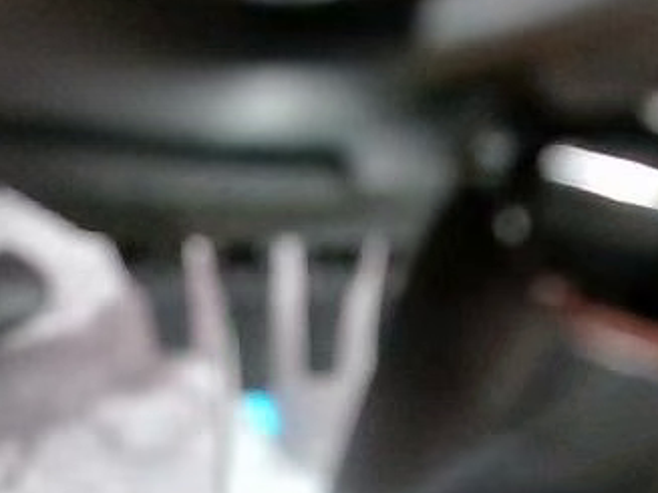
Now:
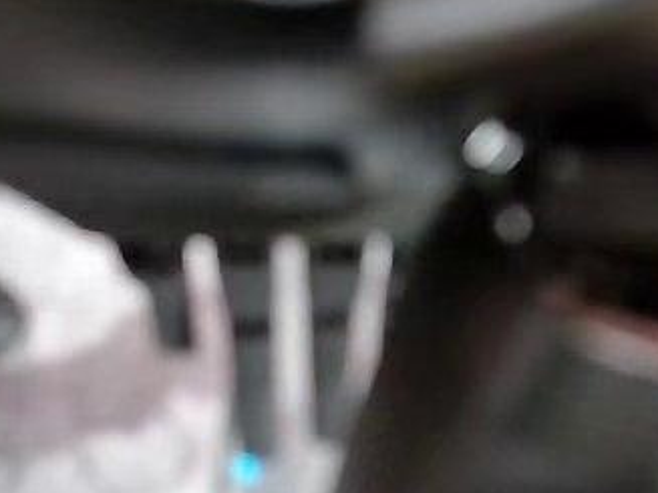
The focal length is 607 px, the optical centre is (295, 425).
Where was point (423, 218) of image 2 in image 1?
on the gripper
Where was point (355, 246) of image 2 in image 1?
on the gripper
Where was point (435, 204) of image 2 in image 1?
on the gripper
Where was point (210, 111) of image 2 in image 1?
on the gripper
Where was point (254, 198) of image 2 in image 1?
on the gripper
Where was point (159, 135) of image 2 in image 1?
on the gripper
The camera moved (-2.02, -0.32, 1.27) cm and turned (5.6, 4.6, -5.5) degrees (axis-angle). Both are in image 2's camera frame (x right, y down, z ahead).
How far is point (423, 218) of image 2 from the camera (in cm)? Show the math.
Match in image 1: it moves with the camera, so can't triangulate
Estimated depth ≈ 6.4 cm
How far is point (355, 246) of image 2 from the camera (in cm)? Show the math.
Match in image 1: it moves with the camera, so can't triangulate
Estimated depth ≈ 11.6 cm
